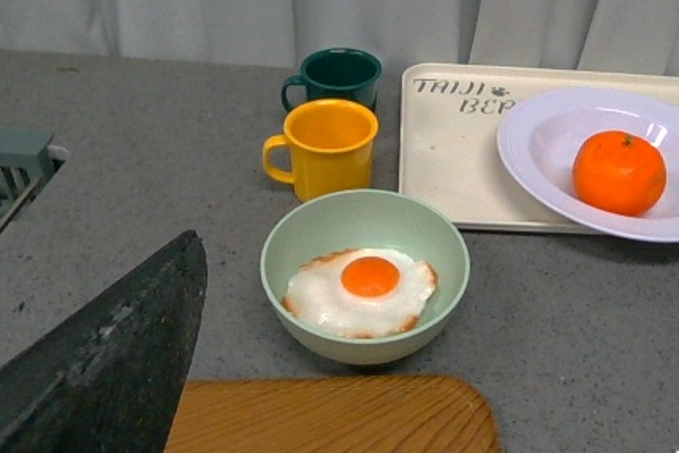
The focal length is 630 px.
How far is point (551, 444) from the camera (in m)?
0.36
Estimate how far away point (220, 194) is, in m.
0.54
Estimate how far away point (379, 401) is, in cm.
36.9
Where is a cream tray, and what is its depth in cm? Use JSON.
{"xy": [455, 105], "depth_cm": 67.9}
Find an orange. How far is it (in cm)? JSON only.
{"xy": [619, 170], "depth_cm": 51.0}
